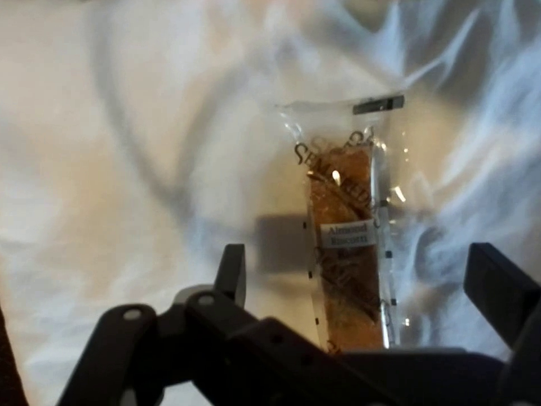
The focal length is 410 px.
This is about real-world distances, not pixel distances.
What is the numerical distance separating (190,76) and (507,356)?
18.7cm

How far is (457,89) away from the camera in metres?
0.157

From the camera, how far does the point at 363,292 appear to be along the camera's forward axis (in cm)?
16.4

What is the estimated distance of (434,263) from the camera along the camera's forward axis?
0.177 metres

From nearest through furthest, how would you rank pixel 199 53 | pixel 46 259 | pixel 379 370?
pixel 379 370 → pixel 199 53 → pixel 46 259

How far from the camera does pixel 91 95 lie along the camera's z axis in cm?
16.0

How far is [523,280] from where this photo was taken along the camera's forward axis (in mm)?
126

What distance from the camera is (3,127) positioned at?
0.168 meters

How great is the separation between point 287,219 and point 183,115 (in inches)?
2.33

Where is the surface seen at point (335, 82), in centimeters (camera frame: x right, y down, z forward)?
(2.5, -4.6, 15.8)

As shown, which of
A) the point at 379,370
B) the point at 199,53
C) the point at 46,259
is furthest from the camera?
the point at 46,259

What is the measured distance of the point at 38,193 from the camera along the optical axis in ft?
0.568

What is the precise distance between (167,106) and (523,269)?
0.166 m

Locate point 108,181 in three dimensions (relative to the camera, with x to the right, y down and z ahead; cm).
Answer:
(-6.6, -0.9, 17.0)

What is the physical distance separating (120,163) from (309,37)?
0.089 metres

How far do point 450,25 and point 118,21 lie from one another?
0.122 meters

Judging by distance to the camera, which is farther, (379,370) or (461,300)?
(461,300)

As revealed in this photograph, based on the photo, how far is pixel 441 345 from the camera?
0.623 ft

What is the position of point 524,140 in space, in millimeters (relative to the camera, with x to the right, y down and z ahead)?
(101, -25, 162)

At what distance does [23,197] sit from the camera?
173mm

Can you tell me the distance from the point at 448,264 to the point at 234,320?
113mm

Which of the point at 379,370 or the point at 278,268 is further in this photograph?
the point at 278,268

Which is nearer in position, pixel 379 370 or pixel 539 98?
pixel 379 370
